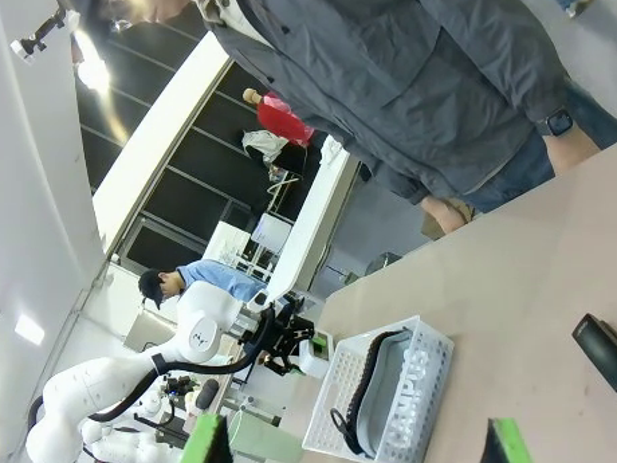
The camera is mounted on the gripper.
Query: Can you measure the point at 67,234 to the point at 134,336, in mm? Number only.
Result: 2126
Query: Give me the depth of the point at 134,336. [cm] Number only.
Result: 642.5
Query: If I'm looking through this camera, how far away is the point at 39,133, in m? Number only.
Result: 3.287
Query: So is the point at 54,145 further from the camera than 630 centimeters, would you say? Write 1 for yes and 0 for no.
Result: 0
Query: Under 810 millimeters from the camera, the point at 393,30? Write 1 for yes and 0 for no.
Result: 1
